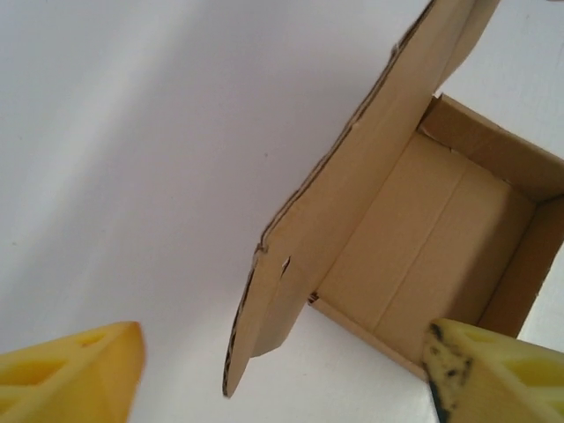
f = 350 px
The range from the camera to the box at x=427, y=218 is 23.9 cm.
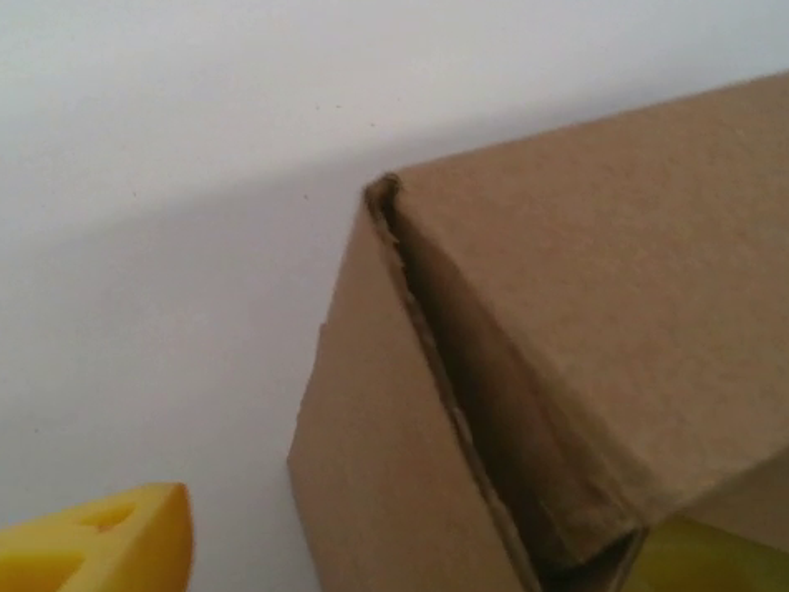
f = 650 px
The range from the camera to the brown box at x=605, y=327 is 6.0 cm.
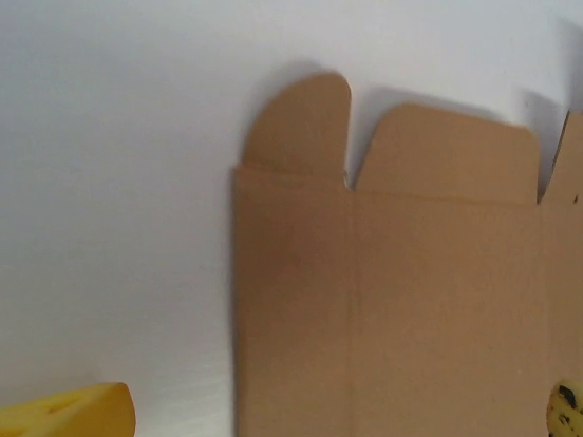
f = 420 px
The range from the camera to the brown box at x=416, y=305 is 15.6 cm.
